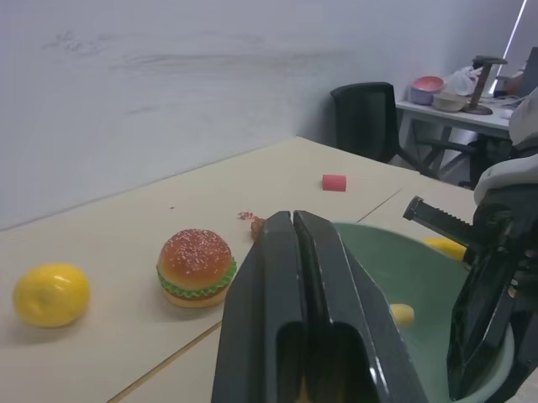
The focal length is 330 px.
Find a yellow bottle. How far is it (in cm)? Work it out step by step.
Position in the image: (51, 294)
Edge pixels: (51, 264), (51, 327)
Apparent size = 327 − 264 = 63 px
Real size ≈ 5.9 cm
Distance = focal length × real size ÷ apparent size = 330 × 5.9 ÷ 63 = 30.9 cm
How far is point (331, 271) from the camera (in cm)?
6.5
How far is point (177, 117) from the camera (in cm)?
65.3
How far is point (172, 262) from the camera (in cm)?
33.1
